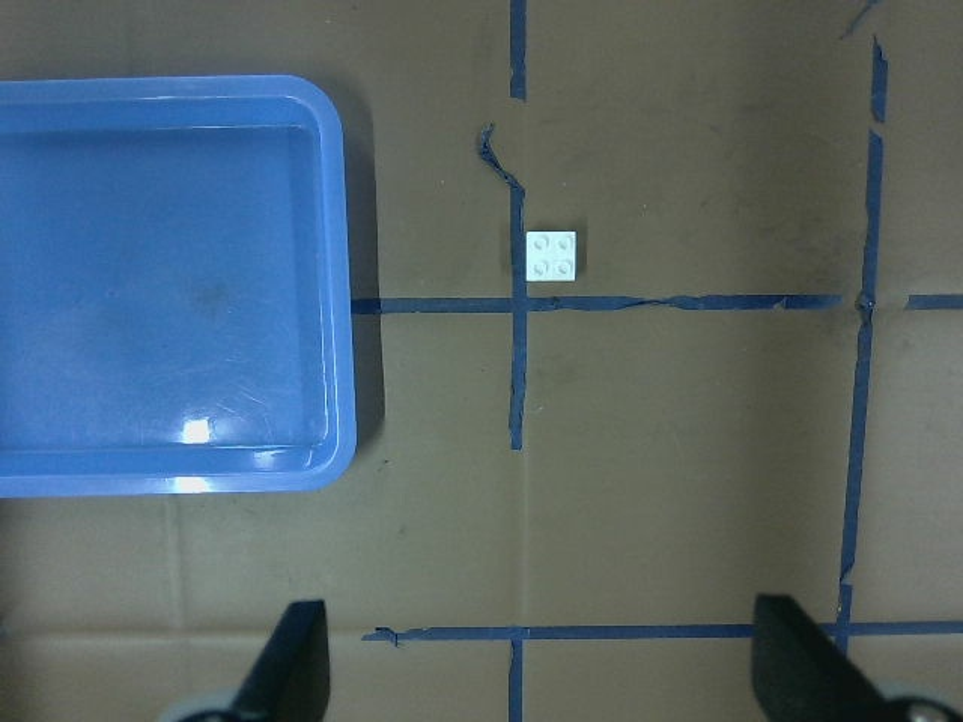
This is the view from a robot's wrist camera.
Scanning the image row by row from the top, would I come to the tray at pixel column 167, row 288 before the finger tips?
Yes.
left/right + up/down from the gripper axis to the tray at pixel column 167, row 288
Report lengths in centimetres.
Left by 22.9 cm, then up by 7.8 cm.
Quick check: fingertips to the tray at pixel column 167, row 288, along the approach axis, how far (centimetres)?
32.3 cm.
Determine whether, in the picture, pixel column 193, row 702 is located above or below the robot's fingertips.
Below.
